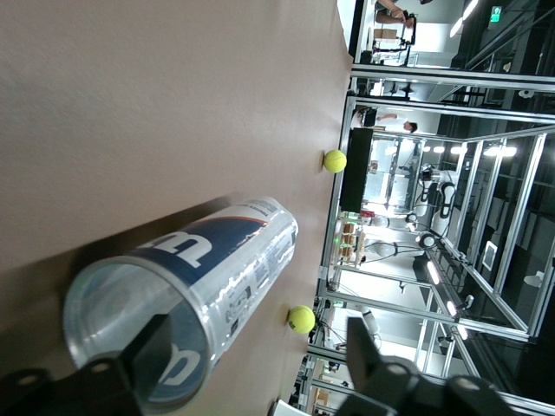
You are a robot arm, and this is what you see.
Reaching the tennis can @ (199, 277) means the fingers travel 2.7 centimeters to the left, 3.2 centimeters up and 0.4 centimeters back.
